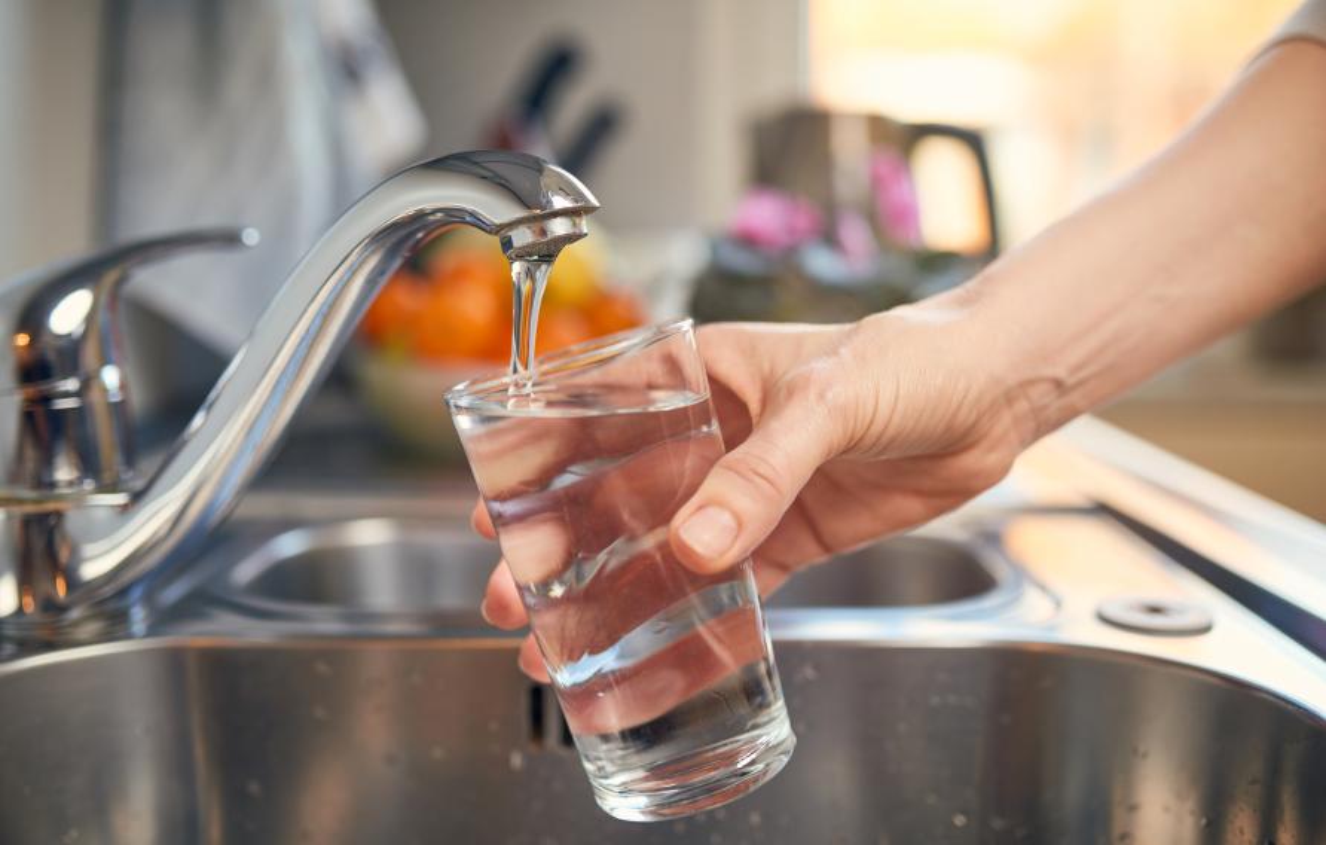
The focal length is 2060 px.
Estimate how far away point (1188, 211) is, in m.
0.85
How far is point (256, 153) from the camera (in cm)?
116.3
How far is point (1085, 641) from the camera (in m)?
0.81
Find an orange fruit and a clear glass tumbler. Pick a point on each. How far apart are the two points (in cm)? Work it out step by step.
Orange fruit: pixel (458, 319), depth ~ 119.8 cm
Clear glass tumbler: pixel (622, 570), depth ~ 67.1 cm
Difference in the image plane ~ 15.1 cm
Depth difference = 119.8 - 67.1 = 52.7 cm
Straight-line distance = sqrt(difference in the image plane**2 + depth difference**2) = sqrt(15.1**2 + 52.7**2) = 54.8 cm
